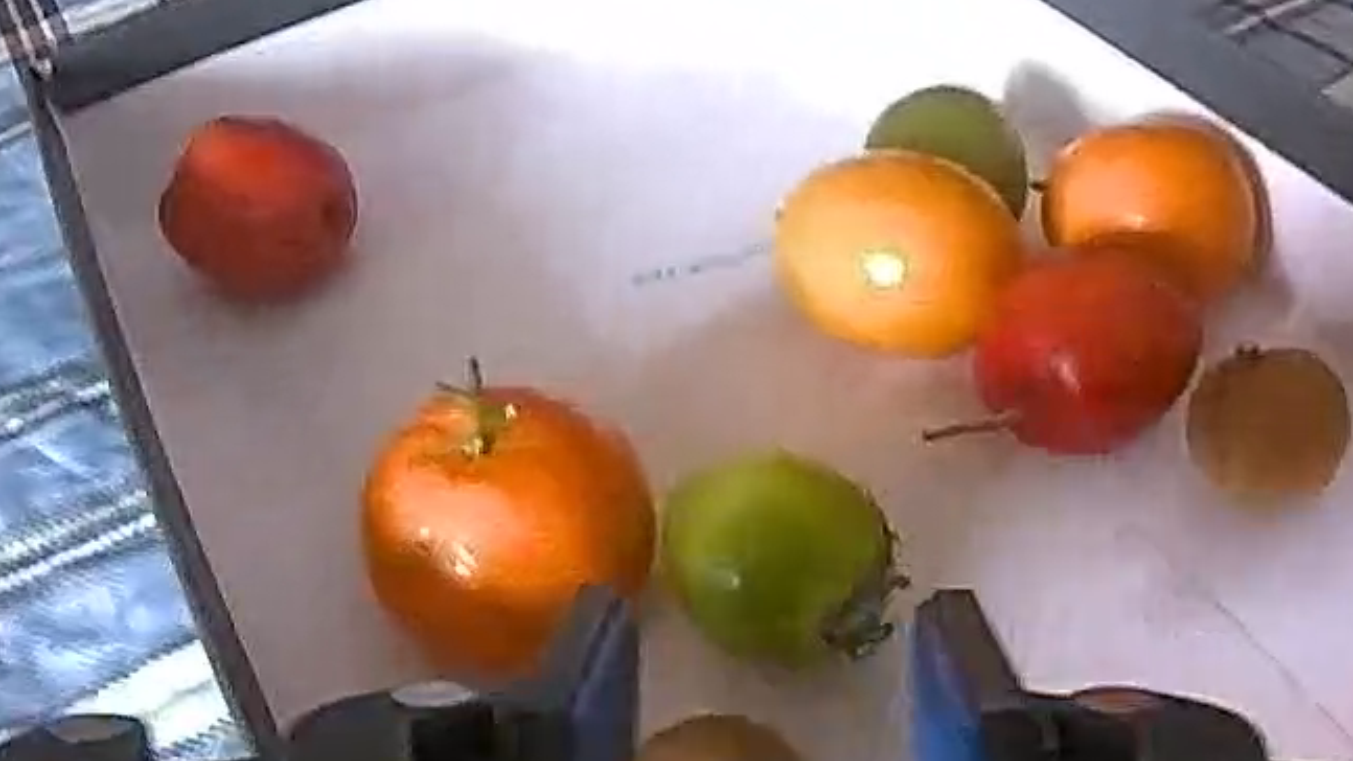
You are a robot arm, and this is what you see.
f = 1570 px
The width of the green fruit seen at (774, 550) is 2.9 cm.
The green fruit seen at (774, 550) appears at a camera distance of 19.3 cm.
